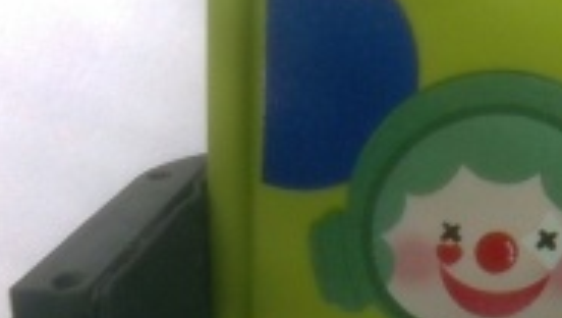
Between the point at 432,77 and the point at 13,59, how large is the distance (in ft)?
0.316

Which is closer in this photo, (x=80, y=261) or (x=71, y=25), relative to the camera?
(x=80, y=261)

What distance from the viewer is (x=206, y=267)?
8.6 cm

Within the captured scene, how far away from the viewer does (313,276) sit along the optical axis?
0.084m

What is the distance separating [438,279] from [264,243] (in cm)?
2.2

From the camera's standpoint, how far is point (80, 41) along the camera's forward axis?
138 mm

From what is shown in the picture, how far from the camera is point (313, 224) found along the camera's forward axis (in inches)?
3.22

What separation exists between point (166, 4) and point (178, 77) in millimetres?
14

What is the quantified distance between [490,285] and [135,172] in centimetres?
8.2

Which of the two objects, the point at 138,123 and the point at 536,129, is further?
the point at 138,123

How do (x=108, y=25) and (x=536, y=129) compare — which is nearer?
(x=536, y=129)

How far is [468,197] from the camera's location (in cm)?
7.5

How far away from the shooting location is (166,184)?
0.083 metres

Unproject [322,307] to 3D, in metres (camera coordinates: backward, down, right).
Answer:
(-0.084, 0.019, 0.005)

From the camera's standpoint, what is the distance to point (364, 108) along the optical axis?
0.076 metres

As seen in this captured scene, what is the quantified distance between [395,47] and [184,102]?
70 millimetres

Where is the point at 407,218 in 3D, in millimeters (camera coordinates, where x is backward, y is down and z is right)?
(-78, 7, 15)

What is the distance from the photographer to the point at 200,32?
0.133m

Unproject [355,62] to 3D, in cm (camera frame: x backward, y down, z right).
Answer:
(-7.5, -1.1, 0.9)

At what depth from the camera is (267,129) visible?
0.262ft
